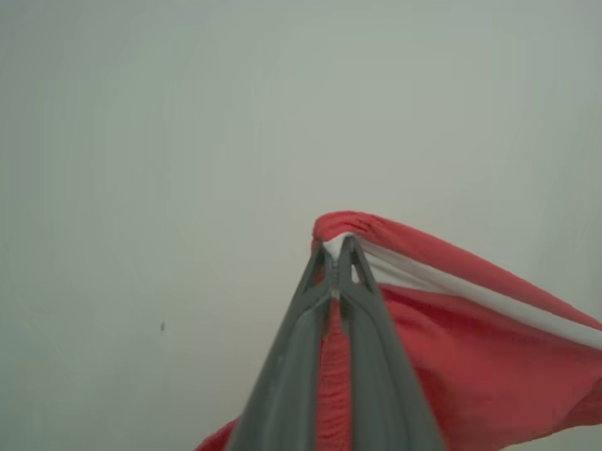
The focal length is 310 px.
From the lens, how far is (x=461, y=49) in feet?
1.524

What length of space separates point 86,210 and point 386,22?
454mm

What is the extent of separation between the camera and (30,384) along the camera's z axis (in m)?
0.269

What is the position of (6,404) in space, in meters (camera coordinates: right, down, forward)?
(-0.253, 0.154, 0.262)

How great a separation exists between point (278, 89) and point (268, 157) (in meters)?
0.084

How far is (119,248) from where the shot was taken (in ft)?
0.965

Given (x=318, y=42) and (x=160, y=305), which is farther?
(x=318, y=42)

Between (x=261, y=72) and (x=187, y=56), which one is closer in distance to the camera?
(x=187, y=56)

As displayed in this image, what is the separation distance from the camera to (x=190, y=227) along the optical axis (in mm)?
315

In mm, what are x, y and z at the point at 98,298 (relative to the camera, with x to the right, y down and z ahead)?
(-184, 67, 288)

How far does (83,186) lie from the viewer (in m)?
0.283

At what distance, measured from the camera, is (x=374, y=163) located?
0.453 meters

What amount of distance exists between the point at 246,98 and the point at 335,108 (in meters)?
0.133

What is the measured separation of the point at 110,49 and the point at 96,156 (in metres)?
0.106

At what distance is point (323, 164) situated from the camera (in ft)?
1.382

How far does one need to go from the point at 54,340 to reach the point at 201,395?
0.144 meters

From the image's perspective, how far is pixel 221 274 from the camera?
0.328m

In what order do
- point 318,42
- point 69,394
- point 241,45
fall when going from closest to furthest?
point 69,394 < point 241,45 < point 318,42

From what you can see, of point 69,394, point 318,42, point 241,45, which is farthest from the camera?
point 318,42

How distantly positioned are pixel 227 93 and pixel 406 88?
27.5cm

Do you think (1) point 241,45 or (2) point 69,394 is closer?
(2) point 69,394

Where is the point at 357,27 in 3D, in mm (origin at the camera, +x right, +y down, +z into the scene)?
(82, -282, 433)

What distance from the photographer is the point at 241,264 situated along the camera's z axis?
0.336m
